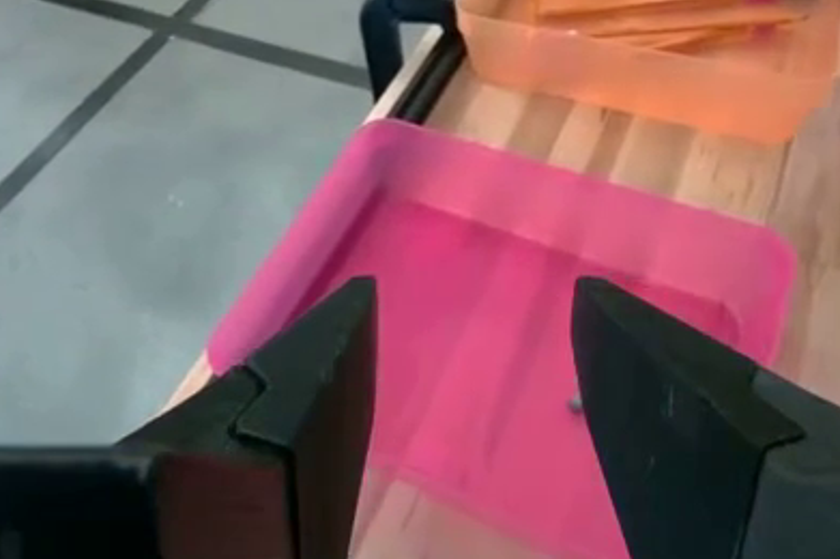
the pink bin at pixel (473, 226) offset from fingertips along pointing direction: 328 mm
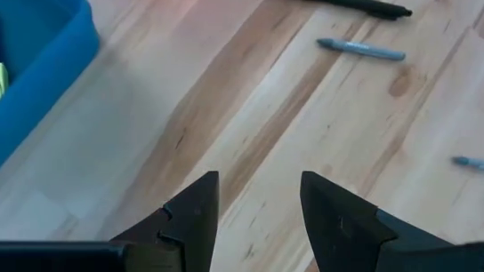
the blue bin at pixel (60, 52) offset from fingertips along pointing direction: 91 mm
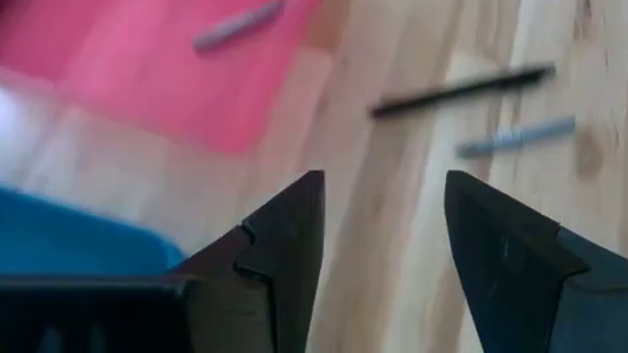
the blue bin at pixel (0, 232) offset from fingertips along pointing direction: 143 mm
